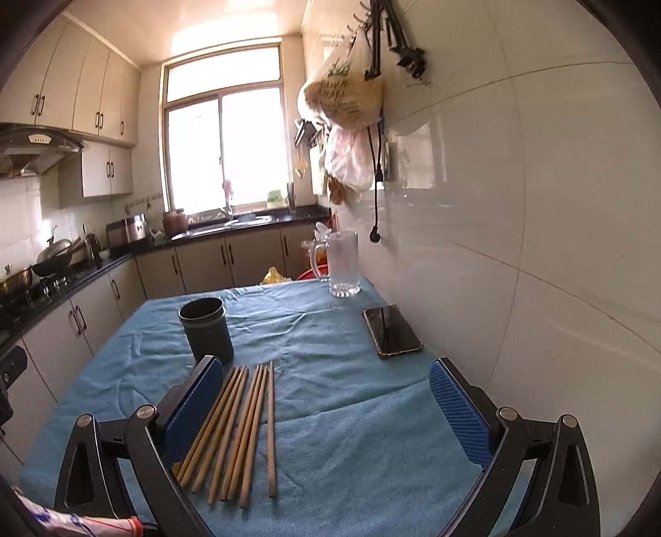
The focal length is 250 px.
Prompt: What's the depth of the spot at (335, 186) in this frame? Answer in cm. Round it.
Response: roughly 116 centimeters

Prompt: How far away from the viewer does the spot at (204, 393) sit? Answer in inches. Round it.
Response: roughly 3 inches

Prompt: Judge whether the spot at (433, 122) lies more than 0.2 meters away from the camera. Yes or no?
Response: yes

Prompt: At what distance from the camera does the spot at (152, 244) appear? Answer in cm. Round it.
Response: roughly 154 centimeters

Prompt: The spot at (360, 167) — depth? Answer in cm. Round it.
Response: roughly 77 centimeters

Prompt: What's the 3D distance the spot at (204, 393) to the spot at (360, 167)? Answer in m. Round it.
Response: roughly 0.83 meters

